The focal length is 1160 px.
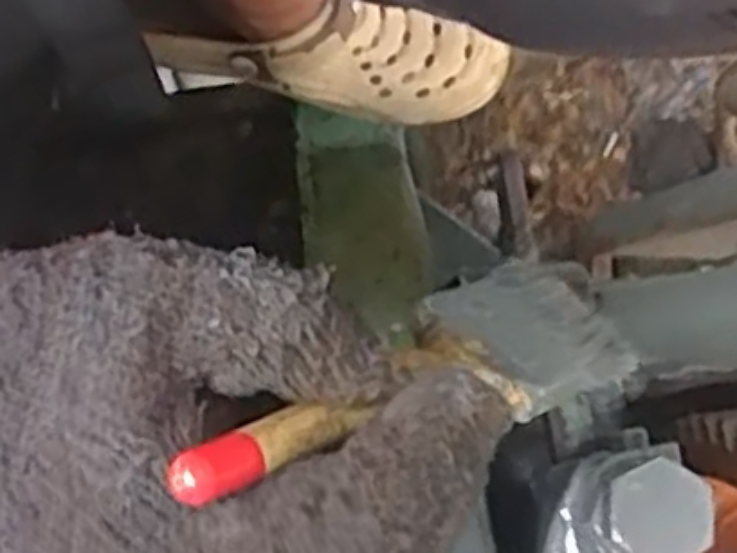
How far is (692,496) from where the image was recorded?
1.284 feet

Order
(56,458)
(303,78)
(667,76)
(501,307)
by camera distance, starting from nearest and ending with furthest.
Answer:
(56,458), (501,307), (303,78), (667,76)

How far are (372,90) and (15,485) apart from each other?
1.640 ft

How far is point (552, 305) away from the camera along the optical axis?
357mm

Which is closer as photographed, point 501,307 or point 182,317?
point 182,317

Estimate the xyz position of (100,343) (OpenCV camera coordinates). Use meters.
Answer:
(-0.055, 0.014, 0.235)

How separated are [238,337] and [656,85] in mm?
2615

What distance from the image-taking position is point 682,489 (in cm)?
39.2

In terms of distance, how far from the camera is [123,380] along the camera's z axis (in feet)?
0.77

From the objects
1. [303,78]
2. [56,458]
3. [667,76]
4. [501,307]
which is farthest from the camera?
[667,76]

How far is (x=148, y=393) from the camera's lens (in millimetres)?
237

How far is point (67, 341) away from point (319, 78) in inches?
18.34

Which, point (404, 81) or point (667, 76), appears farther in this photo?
point (667, 76)

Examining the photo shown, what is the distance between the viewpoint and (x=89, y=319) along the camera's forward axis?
0.780ft

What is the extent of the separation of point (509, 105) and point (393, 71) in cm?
212.0

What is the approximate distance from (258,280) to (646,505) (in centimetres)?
20.8

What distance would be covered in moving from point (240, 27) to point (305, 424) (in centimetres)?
44.5

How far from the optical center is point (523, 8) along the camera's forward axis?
47.0cm

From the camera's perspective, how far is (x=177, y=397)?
9.49 inches

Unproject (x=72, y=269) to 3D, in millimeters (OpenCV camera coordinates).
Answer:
(-62, -2, 242)

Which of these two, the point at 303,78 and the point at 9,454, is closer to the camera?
the point at 9,454

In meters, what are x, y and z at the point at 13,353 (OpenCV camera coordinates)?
(-0.074, 0.016, 0.240)

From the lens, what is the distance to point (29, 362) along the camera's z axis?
0.24 metres
